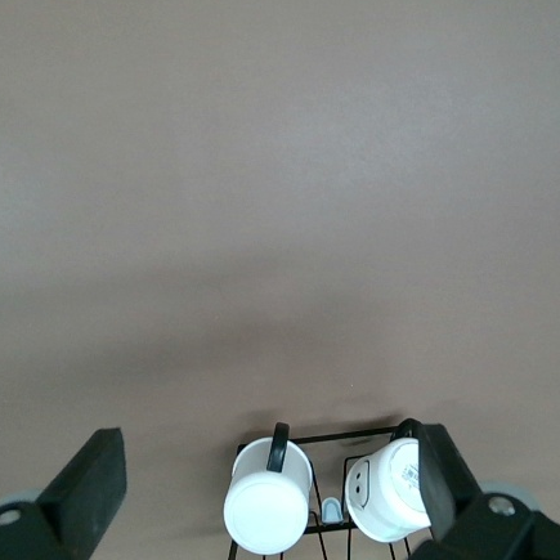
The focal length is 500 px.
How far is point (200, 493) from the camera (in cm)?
66.7
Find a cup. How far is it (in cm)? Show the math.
Pixel: (267, 501)
Edge pixels: (230, 484), (308, 493)
Size in the image = sqrt((308 - 230)**2 + (493 - 484)**2) = 79 px
True size ~ 8.1 cm
Distance = focal length * true size / size in the image = 500 * 8.1 / 79 = 51.3 cm
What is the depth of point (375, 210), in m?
0.61
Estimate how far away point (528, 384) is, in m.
0.65
